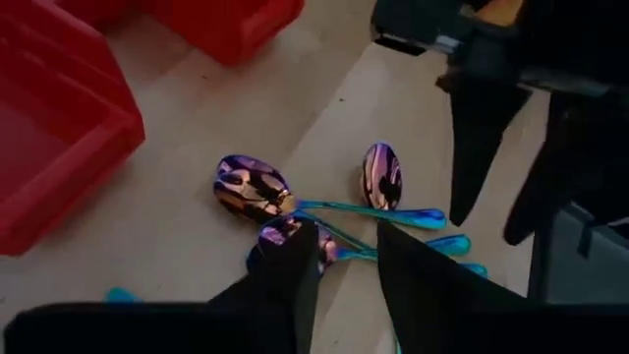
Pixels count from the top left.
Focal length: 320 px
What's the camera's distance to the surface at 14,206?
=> 0.159 m
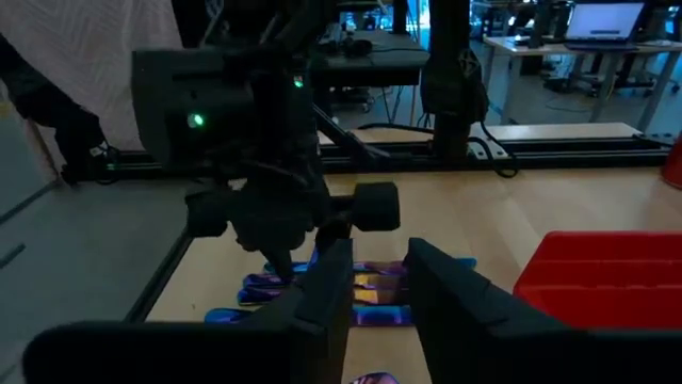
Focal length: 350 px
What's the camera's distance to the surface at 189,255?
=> 0.394 m
